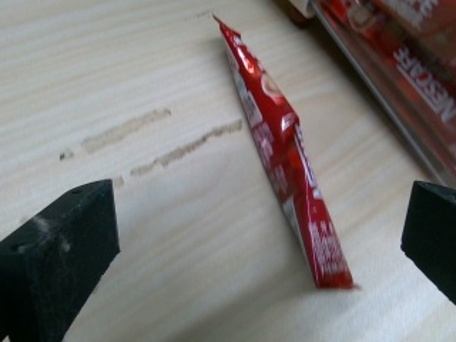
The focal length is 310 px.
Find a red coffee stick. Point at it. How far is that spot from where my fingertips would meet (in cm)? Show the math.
Where the fingertips would meet: at (258, 191), depth ≈ 11.4 cm
Red coffee stick: at (272, 118), depth ≈ 14.6 cm
Ahead = object depth - fingertip depth = 14.6 - 11.4 = 3.2 cm
Right of the fingertips ≈ 0.9 cm
Down from the fingertips ≈ -3.2 cm
Straight-line distance = √(ahead² + right² + down²) = √(3.2² + 0.9² + (-3.2)²) = 4.6 cm
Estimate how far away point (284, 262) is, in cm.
13.2
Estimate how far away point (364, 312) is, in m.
0.127
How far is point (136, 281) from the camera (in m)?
0.123
